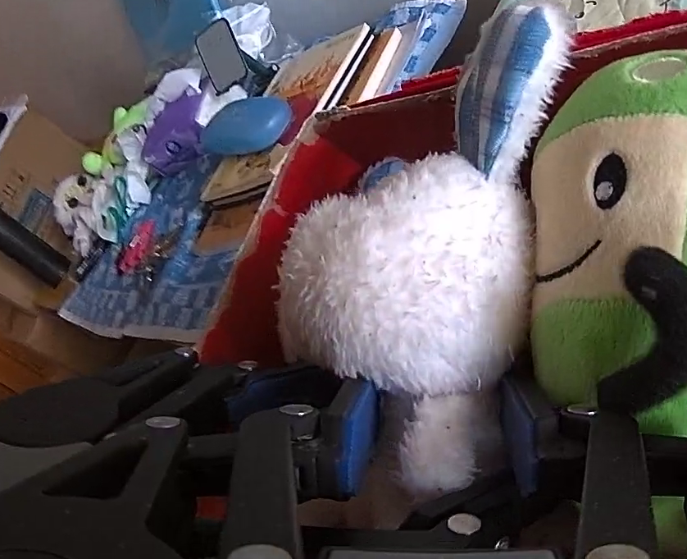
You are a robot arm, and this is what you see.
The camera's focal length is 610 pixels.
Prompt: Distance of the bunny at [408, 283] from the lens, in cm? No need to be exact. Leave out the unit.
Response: 14

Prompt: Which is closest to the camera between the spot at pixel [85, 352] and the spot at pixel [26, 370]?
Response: spot at pixel [85, 352]

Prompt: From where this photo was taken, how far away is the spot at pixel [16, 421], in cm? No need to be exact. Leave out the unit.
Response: 15

